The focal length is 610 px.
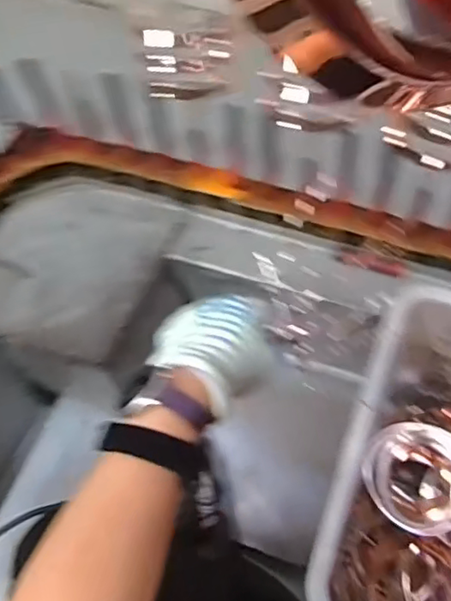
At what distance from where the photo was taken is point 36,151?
2.993 ft

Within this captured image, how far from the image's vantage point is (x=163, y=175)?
0.905 m

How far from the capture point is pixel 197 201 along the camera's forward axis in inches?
34.59

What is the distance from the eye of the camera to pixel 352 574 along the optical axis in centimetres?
68.9

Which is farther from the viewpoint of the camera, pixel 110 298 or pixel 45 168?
pixel 45 168

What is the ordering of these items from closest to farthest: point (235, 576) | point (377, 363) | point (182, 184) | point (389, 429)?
point (377, 363), point (389, 429), point (235, 576), point (182, 184)

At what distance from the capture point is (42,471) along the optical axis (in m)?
0.916

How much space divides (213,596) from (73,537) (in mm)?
481

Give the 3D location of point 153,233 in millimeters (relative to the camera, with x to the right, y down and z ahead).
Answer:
(-97, -91, 860)

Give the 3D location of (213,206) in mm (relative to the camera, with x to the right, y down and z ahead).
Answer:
(-14, -132, 870)

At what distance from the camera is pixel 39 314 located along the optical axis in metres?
0.807

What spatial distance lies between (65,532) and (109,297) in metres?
0.464

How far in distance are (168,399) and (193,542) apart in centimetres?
42.5

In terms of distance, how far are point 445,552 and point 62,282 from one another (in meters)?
0.580

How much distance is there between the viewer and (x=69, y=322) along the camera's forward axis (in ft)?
2.621

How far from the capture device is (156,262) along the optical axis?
0.844 m

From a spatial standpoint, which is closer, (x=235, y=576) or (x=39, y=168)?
(x=235, y=576)

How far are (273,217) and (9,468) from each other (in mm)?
524

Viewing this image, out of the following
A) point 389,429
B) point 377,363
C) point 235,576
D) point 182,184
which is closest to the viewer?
point 377,363

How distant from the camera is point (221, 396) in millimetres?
428

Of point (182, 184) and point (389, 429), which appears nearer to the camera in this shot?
point (389, 429)

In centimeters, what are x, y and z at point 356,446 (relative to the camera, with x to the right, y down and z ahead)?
(12.5, 14.0, 56.9)

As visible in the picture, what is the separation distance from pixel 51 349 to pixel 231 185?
0.330m
